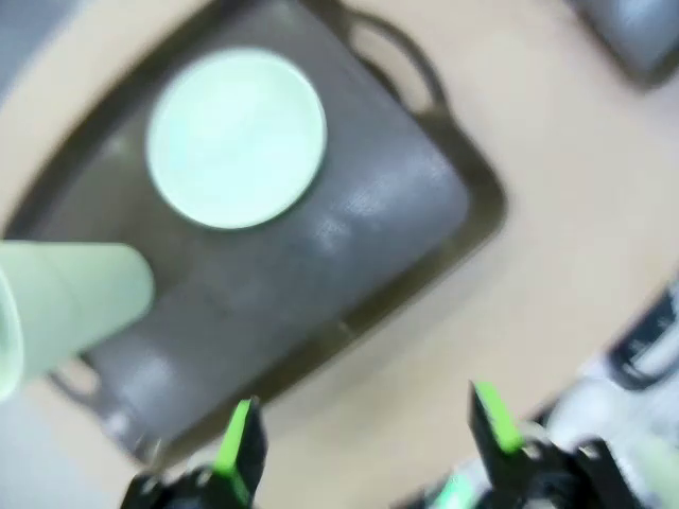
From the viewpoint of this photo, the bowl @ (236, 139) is 0.228 m away.
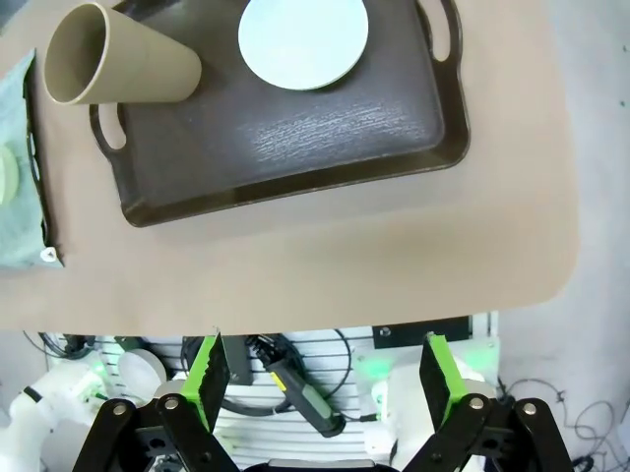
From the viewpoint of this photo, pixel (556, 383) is 1.274 m away.
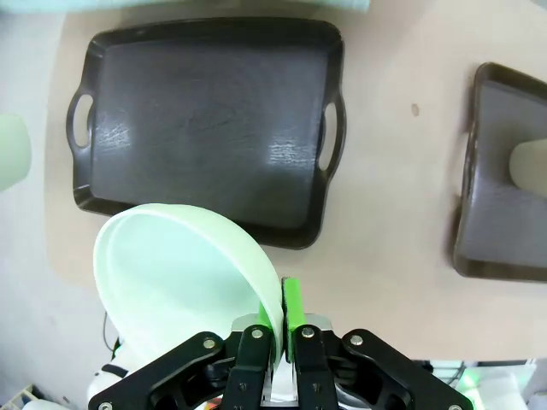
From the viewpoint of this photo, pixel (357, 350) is 0.101 m away.
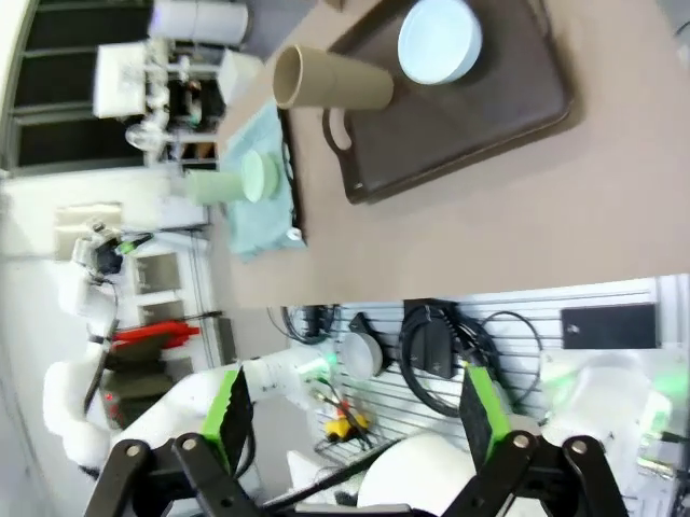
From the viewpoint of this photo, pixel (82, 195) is 3.525 m away.
